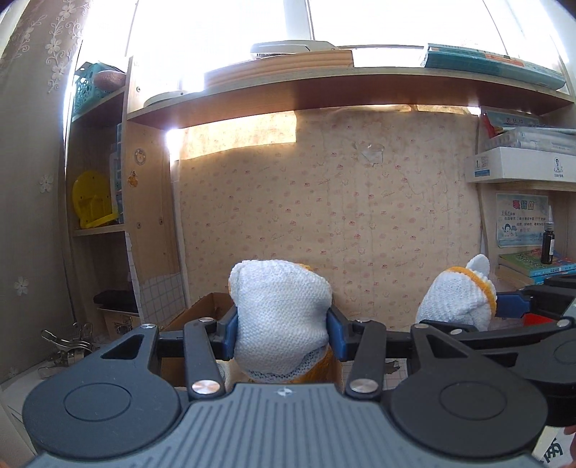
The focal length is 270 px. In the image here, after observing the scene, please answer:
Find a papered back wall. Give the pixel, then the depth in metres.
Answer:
(324, 202), 0.438 metres

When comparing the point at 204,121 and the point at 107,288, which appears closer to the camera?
the point at 204,121

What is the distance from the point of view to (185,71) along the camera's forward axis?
0.373m

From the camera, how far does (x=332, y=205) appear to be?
0.434m

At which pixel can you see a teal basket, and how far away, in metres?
(86, 90), 0.358 metres

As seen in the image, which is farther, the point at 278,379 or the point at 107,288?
the point at 107,288

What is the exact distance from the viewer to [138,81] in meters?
0.367

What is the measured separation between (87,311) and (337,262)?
0.535 meters

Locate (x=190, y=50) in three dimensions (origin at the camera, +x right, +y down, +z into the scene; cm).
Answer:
(-20.0, -41.0, 43.5)

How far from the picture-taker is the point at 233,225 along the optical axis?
0.481m

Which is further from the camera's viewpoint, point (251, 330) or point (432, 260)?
point (432, 260)

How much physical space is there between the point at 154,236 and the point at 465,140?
0.577 m

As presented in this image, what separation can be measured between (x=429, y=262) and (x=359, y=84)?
0.305 meters

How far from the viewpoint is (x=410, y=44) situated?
1.131ft

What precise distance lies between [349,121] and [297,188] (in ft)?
0.474

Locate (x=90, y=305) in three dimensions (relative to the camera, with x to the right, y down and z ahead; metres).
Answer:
(-0.429, 0.136, 0.470)

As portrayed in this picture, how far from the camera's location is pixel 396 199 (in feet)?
1.335

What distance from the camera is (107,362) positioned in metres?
0.061

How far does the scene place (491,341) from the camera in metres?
0.090

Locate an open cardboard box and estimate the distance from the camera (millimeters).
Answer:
[205, 310], 440 millimeters
